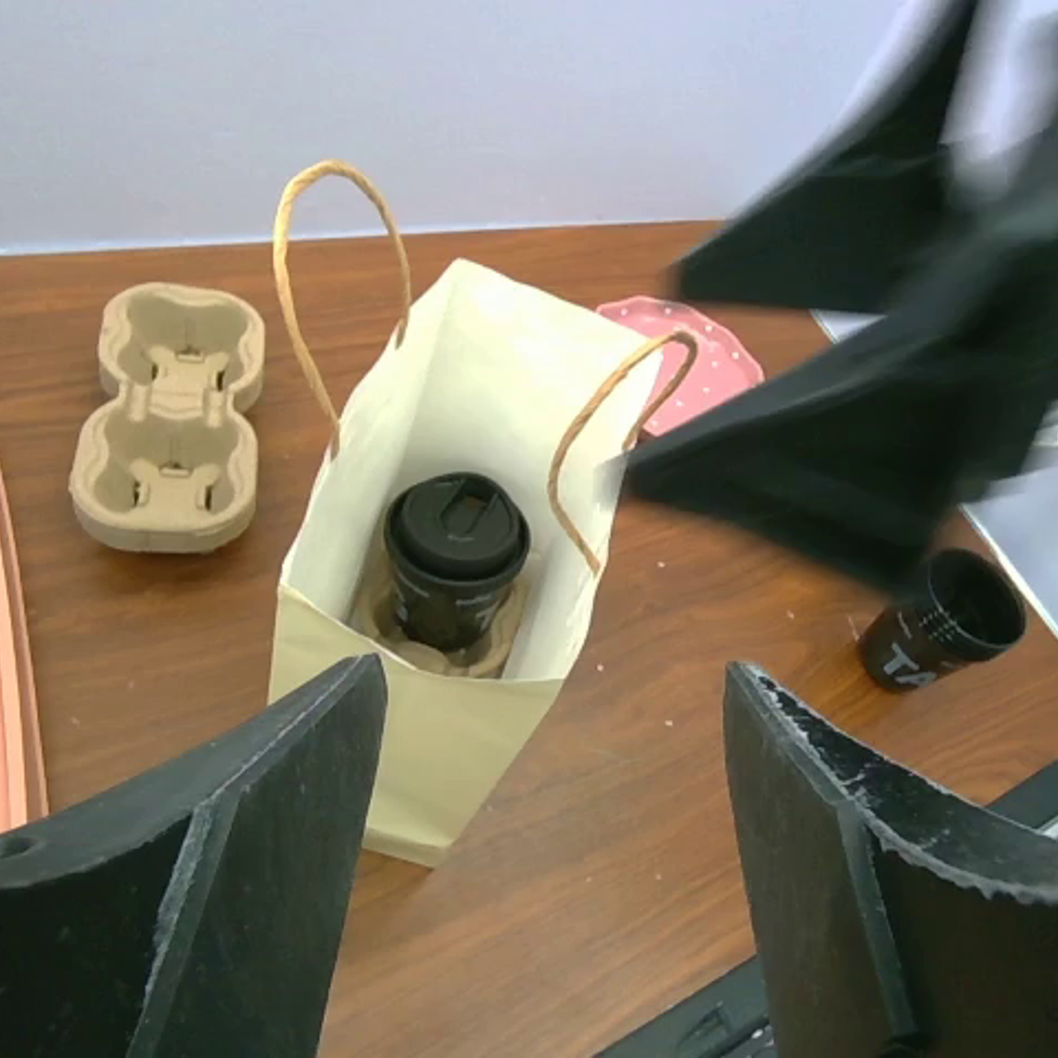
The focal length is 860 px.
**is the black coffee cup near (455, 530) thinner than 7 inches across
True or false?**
true

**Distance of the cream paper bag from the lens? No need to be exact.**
19 inches

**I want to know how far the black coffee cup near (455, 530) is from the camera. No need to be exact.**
20 inches

